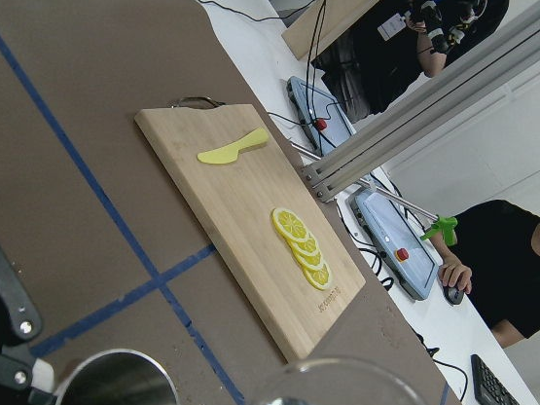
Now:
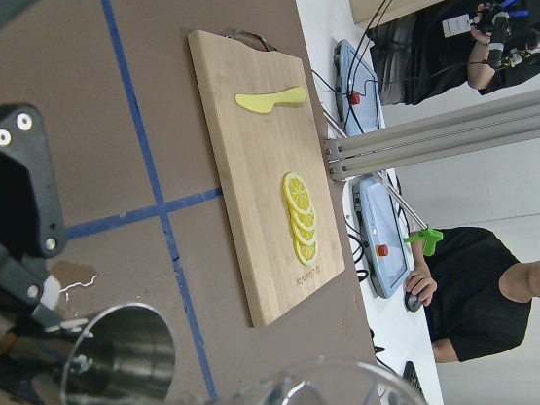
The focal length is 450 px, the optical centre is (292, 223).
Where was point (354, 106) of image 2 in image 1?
[323, 131]
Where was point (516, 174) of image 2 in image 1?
[507, 139]
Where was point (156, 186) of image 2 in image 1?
[146, 261]
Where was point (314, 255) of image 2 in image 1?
[329, 277]
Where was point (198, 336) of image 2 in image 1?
[236, 392]
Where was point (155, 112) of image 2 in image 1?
[124, 194]
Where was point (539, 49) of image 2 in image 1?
[473, 16]
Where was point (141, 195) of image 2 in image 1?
[134, 274]
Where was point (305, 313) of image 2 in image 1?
[340, 338]
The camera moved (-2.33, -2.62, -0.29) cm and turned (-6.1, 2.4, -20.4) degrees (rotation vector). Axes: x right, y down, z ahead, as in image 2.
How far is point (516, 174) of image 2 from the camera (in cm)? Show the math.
Same point in image 1: (507, 139)
Lens distortion: small
With the camera's turn undone = (507, 139) rotated by (6.1, -2.4, 20.4) degrees = (512, 169)
Shift in y = 169 - 174 = -5 px, too small to triangulate
Depth ~ 234.8 cm
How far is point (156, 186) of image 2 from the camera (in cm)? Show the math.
Same point in image 1: (146, 261)
Lens distortion: small
With the camera's turn undone = (146, 261) rotated by (6.1, -2.4, 20.4) degrees = (129, 157)
Shift in y = 157 - 186 = -29 px
Pixels from centre = 157 - 223 = -66 px
Depth = (focal length * move down - pixels from centre * move ahead) / shift = (450 * (-2.62) - (-66) * (-0.29)) / (-29) = (-1179 - 19.14) / (-29) = -1198.14 / (-29) = 41.3 cm
